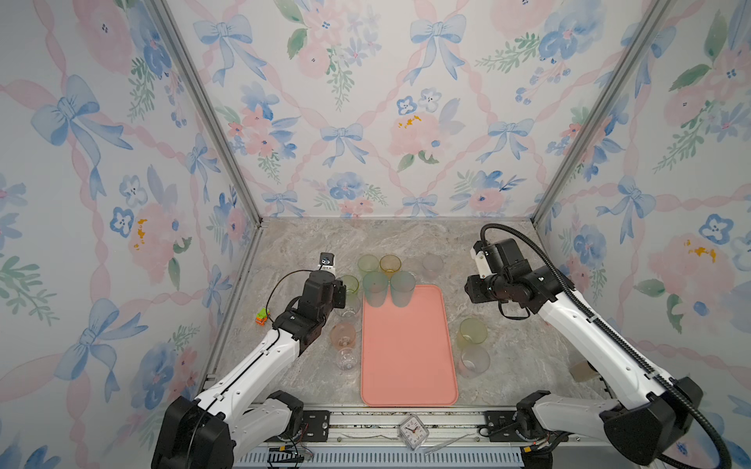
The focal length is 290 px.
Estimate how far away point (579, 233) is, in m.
1.03
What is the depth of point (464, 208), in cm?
125.6
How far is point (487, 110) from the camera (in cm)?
93.8
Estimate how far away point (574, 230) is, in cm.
105.0
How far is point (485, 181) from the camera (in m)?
1.15
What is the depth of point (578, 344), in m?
0.48
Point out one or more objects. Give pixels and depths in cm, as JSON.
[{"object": "clear pinkish cup", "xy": [474, 361], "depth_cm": 84.5}, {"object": "yellow green cup", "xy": [469, 333], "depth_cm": 91.0}, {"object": "amber yellow cup", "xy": [391, 261], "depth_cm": 102.7}, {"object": "small clear glass", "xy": [346, 359], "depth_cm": 86.7}, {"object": "clear frosted cup", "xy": [416, 269], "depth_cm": 106.8}, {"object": "pink rectangular tray", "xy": [407, 360], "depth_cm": 85.8}]
